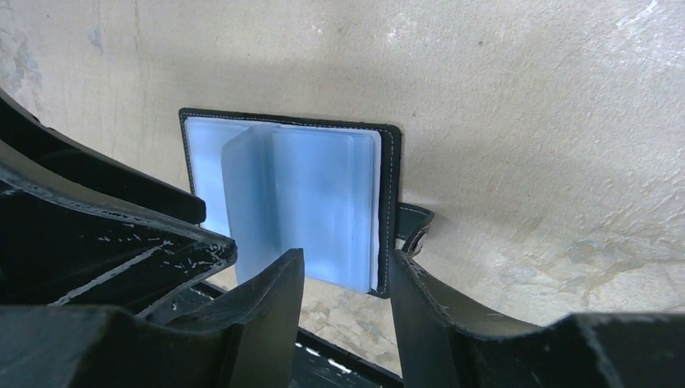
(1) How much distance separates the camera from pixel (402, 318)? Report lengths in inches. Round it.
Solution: about 4 inches
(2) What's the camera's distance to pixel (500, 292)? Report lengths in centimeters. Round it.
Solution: about 18 centimeters
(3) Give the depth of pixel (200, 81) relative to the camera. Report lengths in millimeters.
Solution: about 227 millimeters
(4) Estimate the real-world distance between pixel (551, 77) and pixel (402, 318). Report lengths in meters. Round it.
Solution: about 0.11 meters
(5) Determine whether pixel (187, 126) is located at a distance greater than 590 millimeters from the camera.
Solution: no
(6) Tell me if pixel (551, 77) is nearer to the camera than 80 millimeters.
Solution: no
